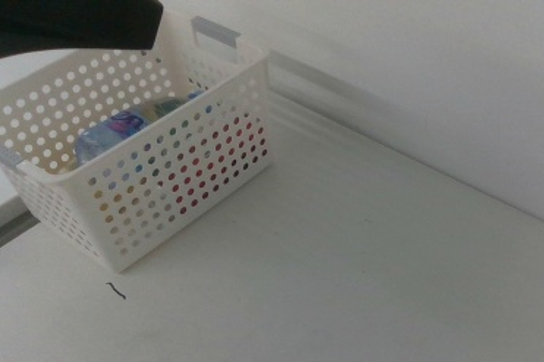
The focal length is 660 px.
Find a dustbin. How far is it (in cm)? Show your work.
Pixel: (169, 161)
Endpoints: (25, 203), (249, 42)
Size in the image = sqrt((249 - 25)**2 + (203 - 42)**2) = 276 px
True size ~ 28.3 cm
Distance from the camera = focal length * true size / size in the image = 660 * 28.3 / 276 = 67.7 cm
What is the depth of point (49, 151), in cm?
73.4
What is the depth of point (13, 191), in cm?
76.7
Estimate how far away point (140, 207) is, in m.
0.65
